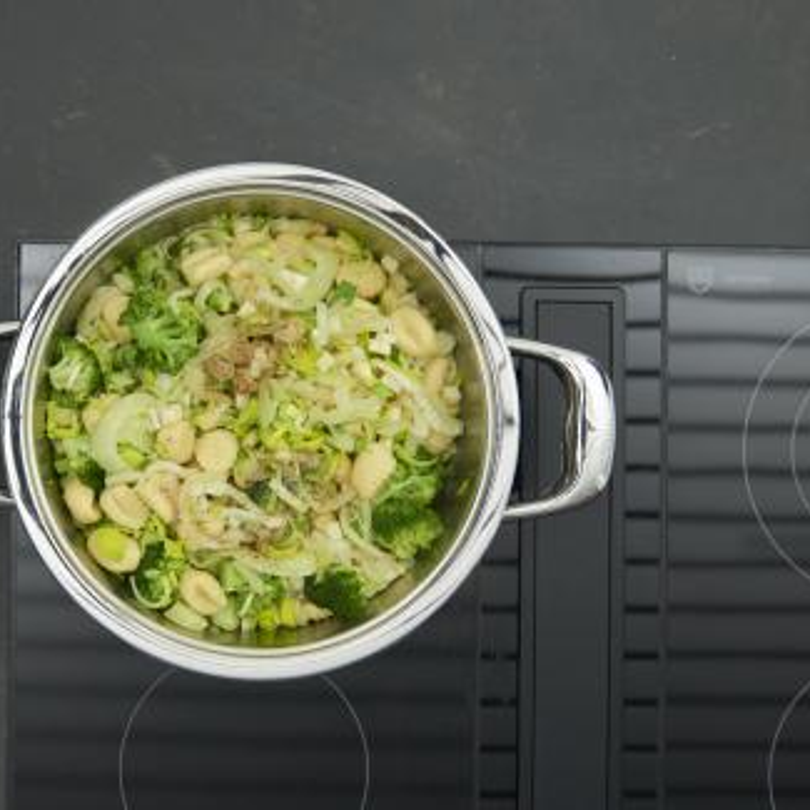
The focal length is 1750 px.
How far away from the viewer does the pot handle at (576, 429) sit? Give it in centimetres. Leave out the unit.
90.0
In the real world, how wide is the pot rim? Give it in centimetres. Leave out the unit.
25.8
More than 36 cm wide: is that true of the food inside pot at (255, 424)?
No.
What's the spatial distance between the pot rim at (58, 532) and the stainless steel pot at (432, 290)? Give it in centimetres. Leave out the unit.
23.2
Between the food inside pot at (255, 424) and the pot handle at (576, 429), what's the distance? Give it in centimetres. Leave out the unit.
16.5
